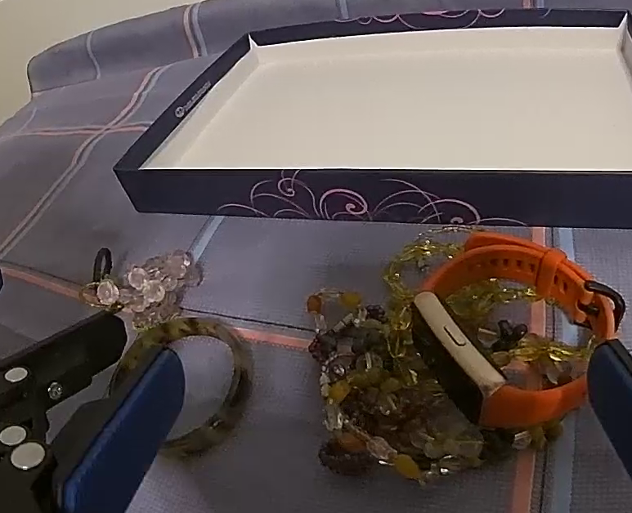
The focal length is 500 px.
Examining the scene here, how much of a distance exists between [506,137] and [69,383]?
23.3cm

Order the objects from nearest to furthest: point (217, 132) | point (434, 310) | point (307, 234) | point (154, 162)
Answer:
point (434, 310) → point (307, 234) → point (154, 162) → point (217, 132)

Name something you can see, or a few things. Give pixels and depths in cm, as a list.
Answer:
- orange watch (511, 334): 16.5 cm

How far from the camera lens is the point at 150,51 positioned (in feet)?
1.68

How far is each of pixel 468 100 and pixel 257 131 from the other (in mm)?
136

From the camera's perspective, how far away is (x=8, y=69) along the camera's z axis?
669mm

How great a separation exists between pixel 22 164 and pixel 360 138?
0.32m

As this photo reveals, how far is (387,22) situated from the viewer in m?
0.34

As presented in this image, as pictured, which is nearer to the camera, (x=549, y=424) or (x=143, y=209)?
(x=549, y=424)

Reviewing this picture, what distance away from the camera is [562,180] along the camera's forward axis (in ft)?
0.59

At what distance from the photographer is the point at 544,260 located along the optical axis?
0.528 feet

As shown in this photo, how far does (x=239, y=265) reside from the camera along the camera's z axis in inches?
9.32

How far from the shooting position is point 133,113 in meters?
0.40

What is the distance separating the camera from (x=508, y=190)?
19.2cm

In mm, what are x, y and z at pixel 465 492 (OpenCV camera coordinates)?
(43, 73, 137)

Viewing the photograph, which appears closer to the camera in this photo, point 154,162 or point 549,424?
point 549,424

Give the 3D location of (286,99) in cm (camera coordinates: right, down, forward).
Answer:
(-2.2, -10.9, 34.0)

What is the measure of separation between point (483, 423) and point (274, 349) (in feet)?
0.29
